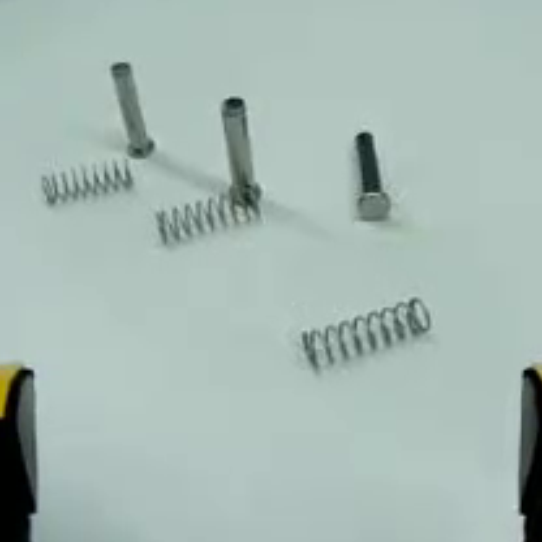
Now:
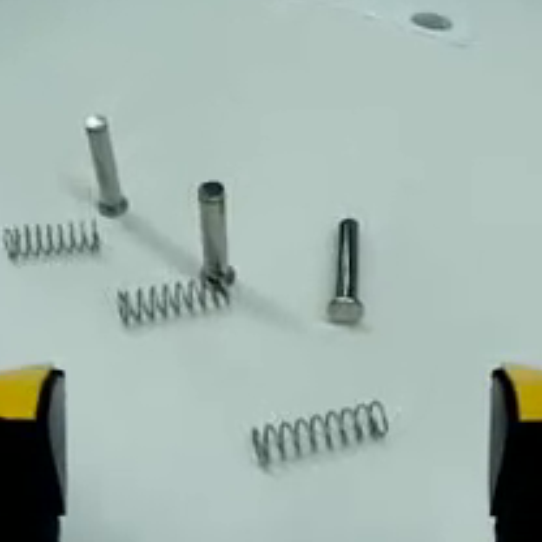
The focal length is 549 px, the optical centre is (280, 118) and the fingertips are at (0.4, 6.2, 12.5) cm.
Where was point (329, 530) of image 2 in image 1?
[382, 420]
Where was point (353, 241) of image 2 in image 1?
[370, 152]
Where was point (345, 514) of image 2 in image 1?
[395, 404]
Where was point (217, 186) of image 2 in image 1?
[239, 102]
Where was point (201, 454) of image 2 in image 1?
[247, 360]
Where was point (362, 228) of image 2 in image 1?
[378, 141]
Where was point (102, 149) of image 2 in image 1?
[128, 91]
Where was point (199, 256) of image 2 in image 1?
[226, 177]
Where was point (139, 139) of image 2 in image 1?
[157, 90]
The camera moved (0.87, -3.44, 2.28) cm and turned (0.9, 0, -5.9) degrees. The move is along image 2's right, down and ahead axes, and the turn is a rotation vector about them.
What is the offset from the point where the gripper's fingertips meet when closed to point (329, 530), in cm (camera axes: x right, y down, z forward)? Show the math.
Match in image 1: (382, 420)
Lens distortion: too large to triangulate
Estimated depth ≈ 15.7 cm
Right of the camera ≈ 1.8 cm
Down from the camera ≈ 14.9 cm
Offset = (right, down, depth) - fingertips = (1.8, 14.9, 15.7) - (0.4, 6.2, 12.5) = (1.4, 8.7, 3.2) cm
Would the fingertips close on that exact spot? no
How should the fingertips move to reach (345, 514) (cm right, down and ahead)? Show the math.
Match in image 1: (395, 404)
Lens distortion: too large to triangulate
Estimated depth ≈ 16.2 cm
Right of the camera ≈ 2.4 cm
Down from the camera ≈ 14.5 cm
Offset = (right, down, depth) - fingertips = (2.4, 14.5, 16.2) - (0.4, 6.2, 12.5) = (2.0, 8.3, 3.7) cm
Would the fingertips close on that exact spot? no
